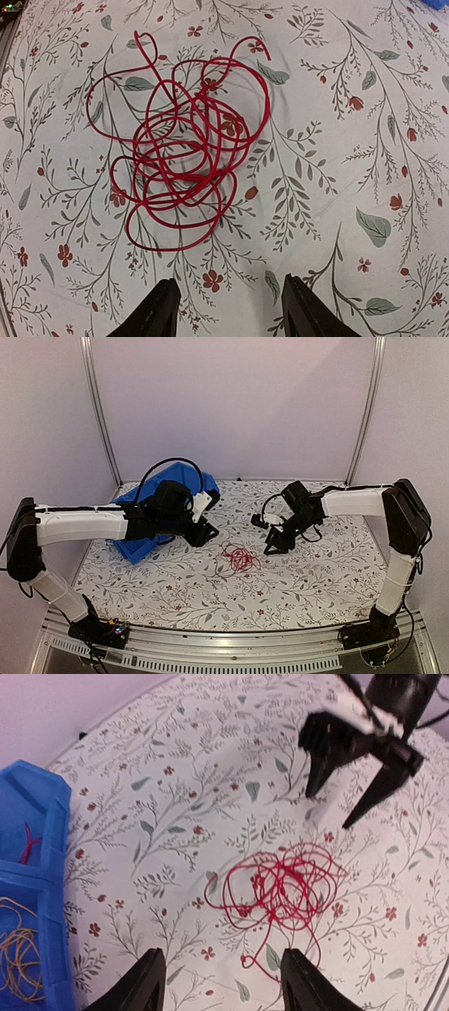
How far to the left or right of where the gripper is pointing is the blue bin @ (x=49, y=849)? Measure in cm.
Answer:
Around 20.1 cm left.
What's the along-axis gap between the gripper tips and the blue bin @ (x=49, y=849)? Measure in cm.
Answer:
13.6 cm or so.
